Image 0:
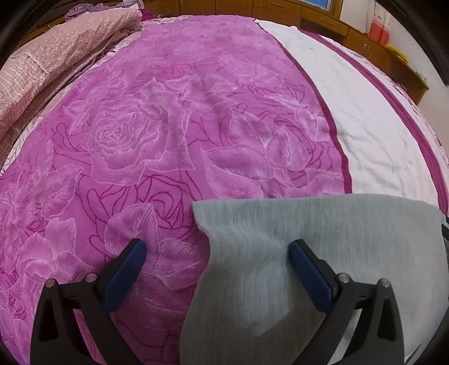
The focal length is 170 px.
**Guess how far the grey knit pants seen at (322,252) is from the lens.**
~8.5 cm

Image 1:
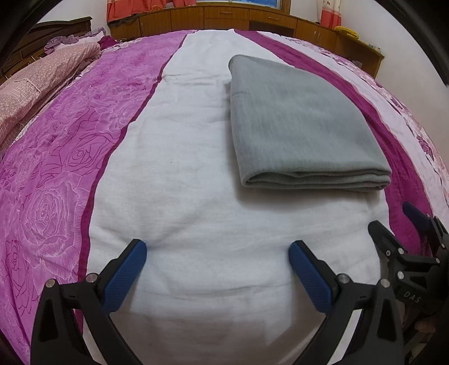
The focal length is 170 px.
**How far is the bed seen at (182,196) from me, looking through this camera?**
~11.1 cm

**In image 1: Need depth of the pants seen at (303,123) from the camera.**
~11.9 cm

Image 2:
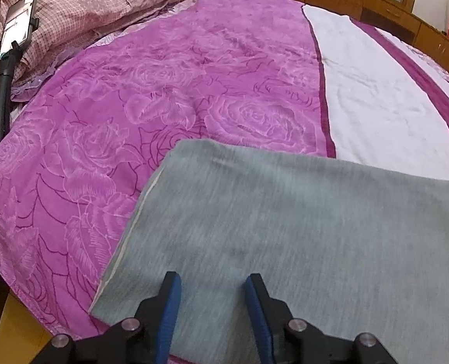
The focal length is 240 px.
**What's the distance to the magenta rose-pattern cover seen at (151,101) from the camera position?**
~22.5 cm

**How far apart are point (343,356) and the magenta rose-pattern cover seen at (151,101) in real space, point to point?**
~24.7 cm

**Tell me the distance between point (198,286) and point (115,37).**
~52.2 cm

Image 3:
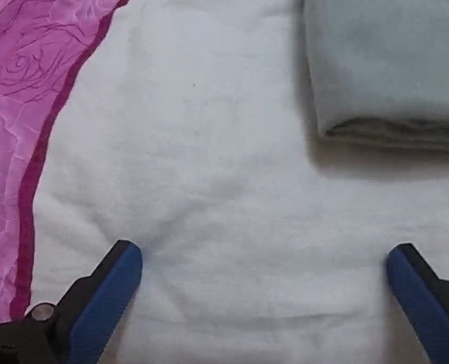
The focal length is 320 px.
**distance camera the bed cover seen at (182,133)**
~12.3 cm

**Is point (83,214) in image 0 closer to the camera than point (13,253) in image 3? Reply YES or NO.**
YES

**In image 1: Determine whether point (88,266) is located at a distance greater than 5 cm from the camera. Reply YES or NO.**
YES

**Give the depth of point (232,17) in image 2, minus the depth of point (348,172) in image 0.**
39.8 cm

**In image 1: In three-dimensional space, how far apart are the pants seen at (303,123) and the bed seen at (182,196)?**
~10.9 cm

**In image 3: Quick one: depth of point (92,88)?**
~13.9 cm

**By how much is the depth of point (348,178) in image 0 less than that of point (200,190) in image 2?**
4.3 cm

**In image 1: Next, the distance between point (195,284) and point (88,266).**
~7.1 cm

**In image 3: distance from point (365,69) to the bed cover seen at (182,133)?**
~7.2 cm

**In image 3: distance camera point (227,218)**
~10.7 cm

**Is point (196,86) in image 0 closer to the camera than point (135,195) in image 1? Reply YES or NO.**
NO

